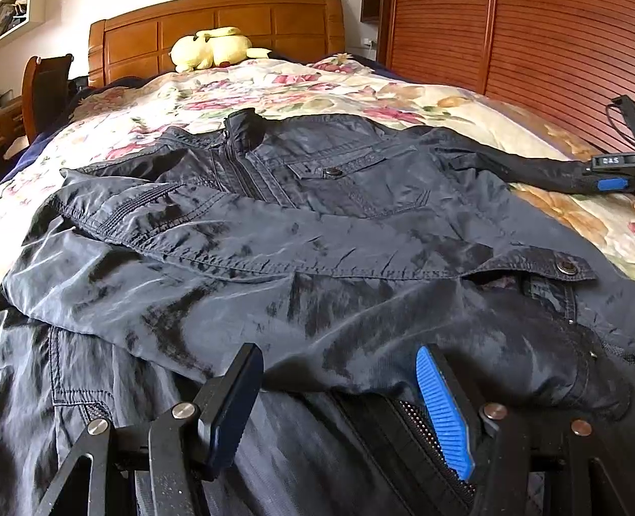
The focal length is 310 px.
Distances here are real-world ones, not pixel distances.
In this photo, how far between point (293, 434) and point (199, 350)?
6.2 centimetres

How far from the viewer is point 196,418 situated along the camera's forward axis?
0.070 metres

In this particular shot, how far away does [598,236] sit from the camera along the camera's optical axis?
0.269 m

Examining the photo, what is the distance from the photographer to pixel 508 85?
77.6 cm

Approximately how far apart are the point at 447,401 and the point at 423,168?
0.309m

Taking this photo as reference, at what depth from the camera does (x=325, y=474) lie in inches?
3.91

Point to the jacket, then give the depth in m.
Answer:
(327, 237), 0.230 m

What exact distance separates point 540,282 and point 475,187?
0.534 feet

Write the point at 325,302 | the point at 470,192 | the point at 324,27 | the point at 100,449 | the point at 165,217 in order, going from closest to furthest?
1. the point at 100,449
2. the point at 325,302
3. the point at 165,217
4. the point at 470,192
5. the point at 324,27

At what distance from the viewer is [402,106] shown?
0.668m

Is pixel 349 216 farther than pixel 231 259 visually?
Yes

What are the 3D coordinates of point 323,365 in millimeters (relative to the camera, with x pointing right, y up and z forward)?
(2, -46, 130)

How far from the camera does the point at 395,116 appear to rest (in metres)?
0.590

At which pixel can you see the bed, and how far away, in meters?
[449,100], 0.641 meters

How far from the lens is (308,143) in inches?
15.68

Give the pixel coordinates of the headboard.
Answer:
(236, 13)

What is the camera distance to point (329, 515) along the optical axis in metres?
0.085

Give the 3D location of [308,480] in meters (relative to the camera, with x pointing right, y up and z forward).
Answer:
(-0.005, -0.084, 0.097)

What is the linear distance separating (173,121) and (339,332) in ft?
2.213

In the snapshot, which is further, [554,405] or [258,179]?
[258,179]
